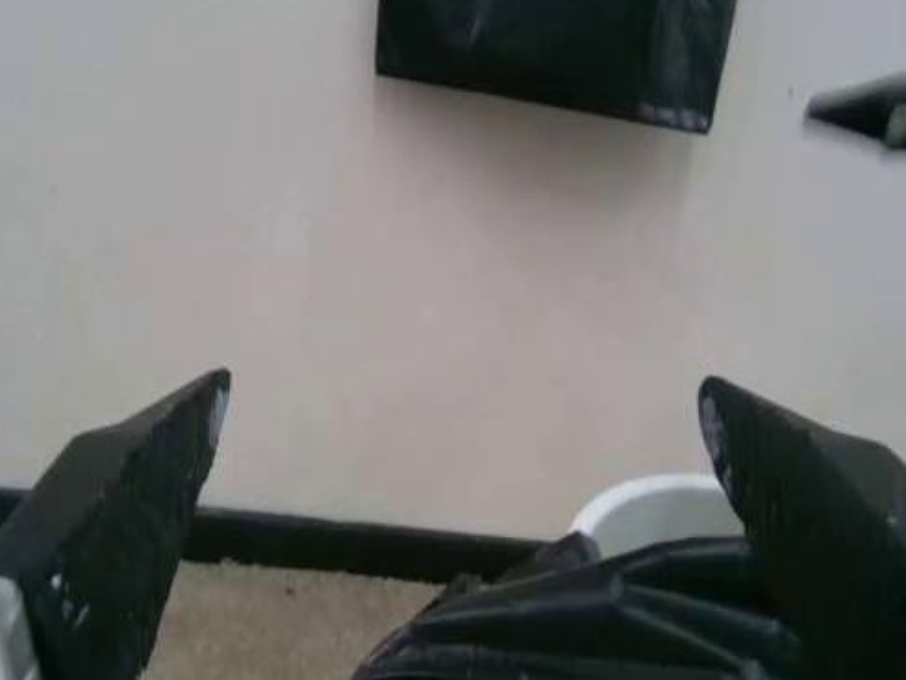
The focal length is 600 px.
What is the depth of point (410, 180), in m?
0.561
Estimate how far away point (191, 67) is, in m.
0.518
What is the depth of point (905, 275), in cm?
61.7
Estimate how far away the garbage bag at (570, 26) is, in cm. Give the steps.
True size ≈ 29.5 cm
Endpoints: (378, 12), (729, 39)
Apparent size = √((729 - 378)² + (39 - 12)²) = 352 px
Depth = focal length · true size / apparent size = 600 · 29.5 / 352 = 50.3 cm
